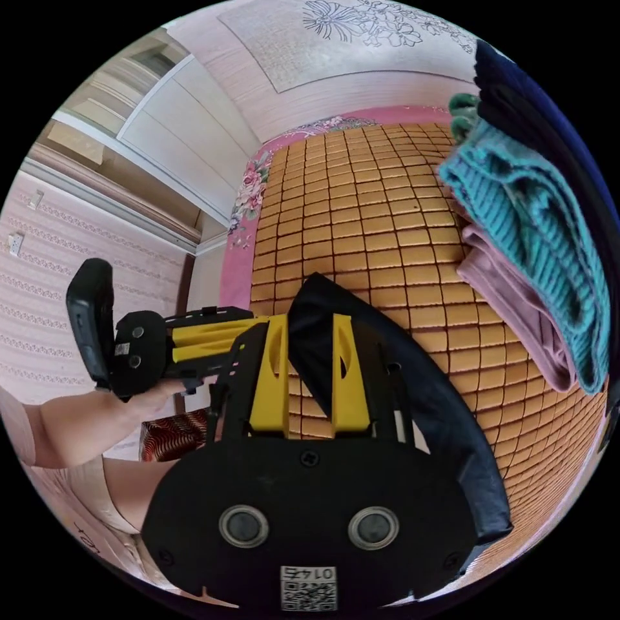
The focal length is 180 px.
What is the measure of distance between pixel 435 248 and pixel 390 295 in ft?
0.284

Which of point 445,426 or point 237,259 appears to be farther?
point 237,259

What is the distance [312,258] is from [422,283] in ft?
0.481

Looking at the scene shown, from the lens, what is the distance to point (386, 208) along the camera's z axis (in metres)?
0.215

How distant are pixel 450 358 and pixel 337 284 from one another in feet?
0.528

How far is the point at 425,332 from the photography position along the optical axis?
176 mm

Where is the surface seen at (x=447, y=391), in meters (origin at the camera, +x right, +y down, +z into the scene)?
(0.148, 0.084, 0.152)

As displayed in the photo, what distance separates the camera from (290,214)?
274mm

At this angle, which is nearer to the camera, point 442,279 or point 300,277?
point 442,279

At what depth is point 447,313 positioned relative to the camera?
0.170 m

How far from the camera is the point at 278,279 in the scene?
26.1 centimetres

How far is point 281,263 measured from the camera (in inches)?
10.40

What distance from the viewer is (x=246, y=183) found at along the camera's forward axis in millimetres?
361

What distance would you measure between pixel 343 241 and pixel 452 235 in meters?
0.147

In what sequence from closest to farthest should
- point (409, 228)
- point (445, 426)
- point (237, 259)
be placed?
point (445, 426)
point (409, 228)
point (237, 259)

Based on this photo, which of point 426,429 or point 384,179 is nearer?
point 426,429

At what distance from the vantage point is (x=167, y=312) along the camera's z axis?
3.459 ft

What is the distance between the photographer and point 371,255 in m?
0.215

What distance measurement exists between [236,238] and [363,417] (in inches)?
14.62

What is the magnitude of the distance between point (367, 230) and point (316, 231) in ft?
0.243

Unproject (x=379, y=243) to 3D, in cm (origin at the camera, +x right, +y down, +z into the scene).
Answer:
(8.9, -9.0, 21.3)

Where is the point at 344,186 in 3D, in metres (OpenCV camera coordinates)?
(0.054, -0.204, 0.245)

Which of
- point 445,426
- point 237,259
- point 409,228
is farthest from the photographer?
point 237,259
